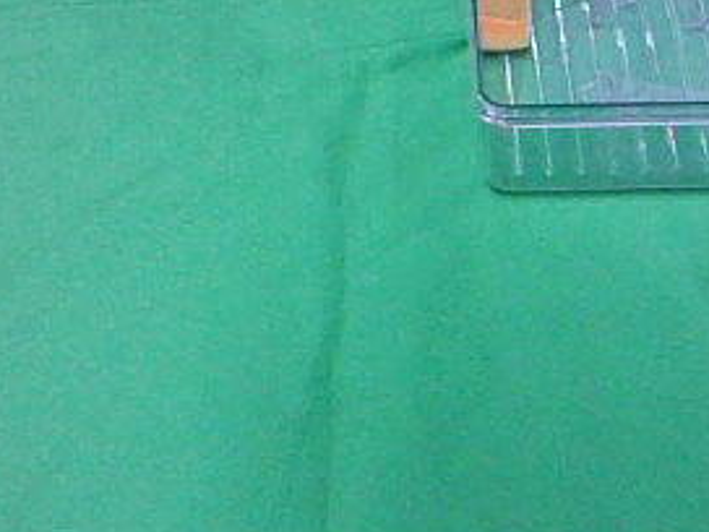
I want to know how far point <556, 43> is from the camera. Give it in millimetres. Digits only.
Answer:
486
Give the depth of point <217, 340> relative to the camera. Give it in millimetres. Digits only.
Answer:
419
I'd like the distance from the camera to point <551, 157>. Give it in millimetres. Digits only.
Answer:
448
